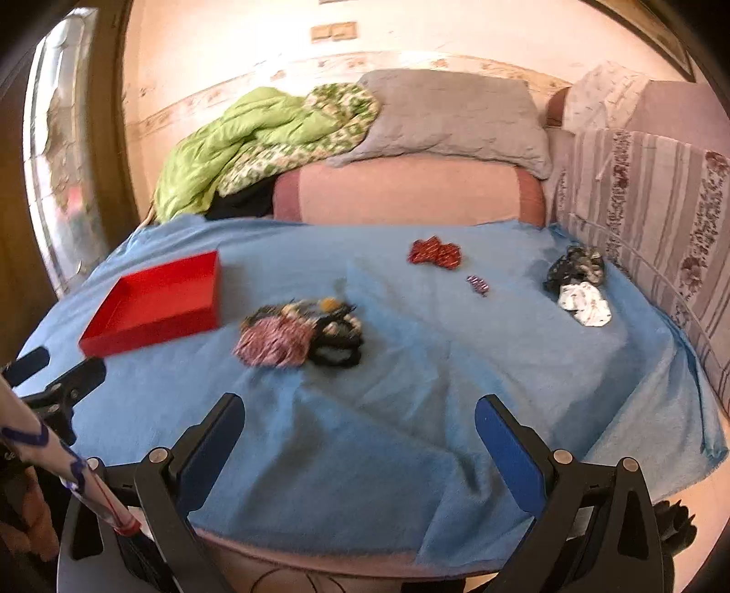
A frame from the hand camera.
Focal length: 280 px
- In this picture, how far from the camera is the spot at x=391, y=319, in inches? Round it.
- 13in.
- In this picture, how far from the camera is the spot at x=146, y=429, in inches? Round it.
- 8in.
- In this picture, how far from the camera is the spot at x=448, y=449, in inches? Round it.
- 8in.
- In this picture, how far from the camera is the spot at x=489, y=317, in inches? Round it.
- 13in.
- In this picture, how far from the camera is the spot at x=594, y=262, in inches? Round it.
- 15in.
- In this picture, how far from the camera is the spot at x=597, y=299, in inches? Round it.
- 11in.
